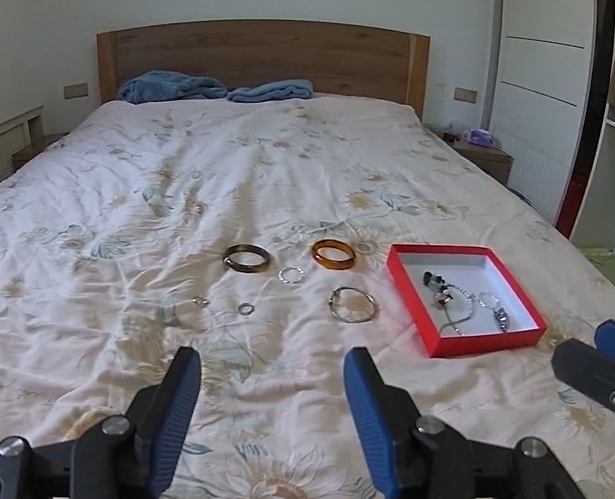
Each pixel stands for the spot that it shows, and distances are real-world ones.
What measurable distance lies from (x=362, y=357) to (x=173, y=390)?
0.059 metres

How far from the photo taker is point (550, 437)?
0.309m

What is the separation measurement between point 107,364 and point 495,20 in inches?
99.84

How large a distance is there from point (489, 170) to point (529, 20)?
3.098 ft

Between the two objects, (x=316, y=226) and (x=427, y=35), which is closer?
(x=316, y=226)

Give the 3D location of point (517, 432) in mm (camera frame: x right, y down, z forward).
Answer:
(237, 197, 320)

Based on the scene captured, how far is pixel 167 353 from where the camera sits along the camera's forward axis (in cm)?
40.6

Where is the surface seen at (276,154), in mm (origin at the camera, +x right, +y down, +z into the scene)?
(-89, -284, 1070)

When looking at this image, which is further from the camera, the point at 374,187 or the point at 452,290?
the point at 374,187

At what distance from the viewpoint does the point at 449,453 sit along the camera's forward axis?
2.71 inches

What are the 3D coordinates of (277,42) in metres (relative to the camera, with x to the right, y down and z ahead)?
(-0.135, -1.102, 1.734)

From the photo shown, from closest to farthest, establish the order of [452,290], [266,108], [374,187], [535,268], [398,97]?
[452,290], [535,268], [374,187], [266,108], [398,97]

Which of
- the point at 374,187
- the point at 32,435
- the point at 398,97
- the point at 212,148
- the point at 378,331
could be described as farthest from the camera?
the point at 398,97

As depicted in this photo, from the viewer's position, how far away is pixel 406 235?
689 mm

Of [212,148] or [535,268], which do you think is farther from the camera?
[212,148]

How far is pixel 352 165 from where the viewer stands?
3.430ft

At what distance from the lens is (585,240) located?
5.015ft

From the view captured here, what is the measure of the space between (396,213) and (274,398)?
0.523m

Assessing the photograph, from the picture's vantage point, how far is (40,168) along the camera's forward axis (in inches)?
38.71

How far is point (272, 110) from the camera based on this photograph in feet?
4.808

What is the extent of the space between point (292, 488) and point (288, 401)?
0.109m

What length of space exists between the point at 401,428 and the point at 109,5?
7.498 feet

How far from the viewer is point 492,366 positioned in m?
0.422
